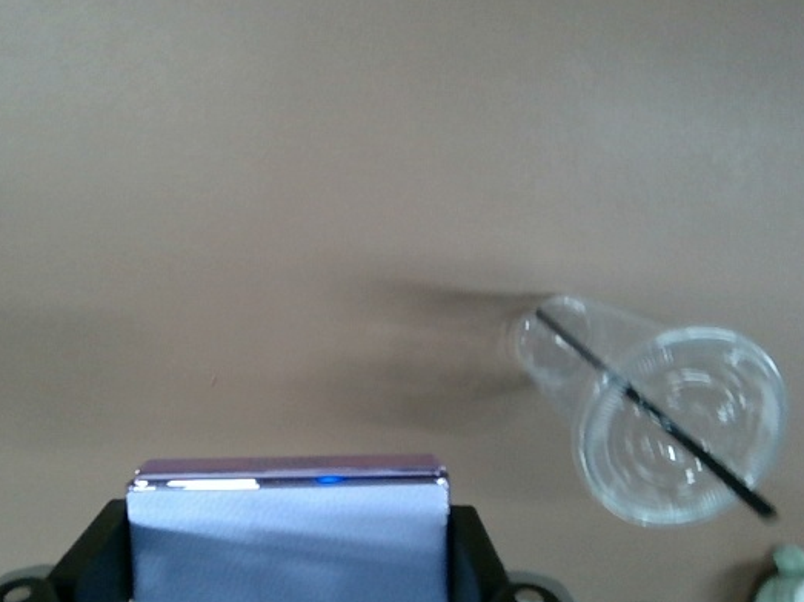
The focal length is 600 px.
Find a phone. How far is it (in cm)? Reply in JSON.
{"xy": [291, 565], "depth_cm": 13.5}
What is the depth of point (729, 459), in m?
0.27
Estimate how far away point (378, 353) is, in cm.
40.3
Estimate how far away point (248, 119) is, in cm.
36.0
